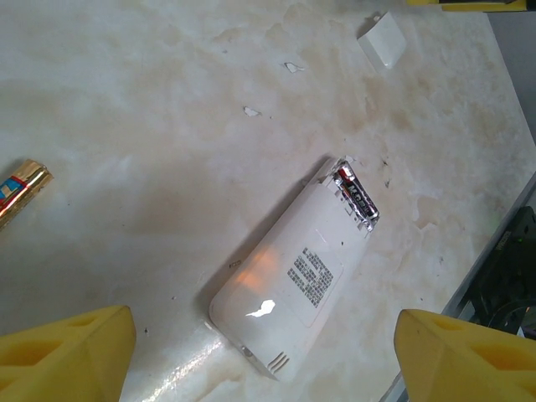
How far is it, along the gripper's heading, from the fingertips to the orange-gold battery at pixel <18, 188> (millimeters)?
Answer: 33mm or so.
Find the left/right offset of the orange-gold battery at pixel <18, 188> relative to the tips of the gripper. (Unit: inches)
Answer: Roughly 3in to the left.
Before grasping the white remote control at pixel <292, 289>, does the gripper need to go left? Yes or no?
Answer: No
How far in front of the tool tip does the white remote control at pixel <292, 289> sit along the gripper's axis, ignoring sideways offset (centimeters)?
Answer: Roughly 6cm ahead of the tips.
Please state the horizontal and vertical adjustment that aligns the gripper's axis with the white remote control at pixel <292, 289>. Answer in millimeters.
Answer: Go 13mm to the right and 35mm down.
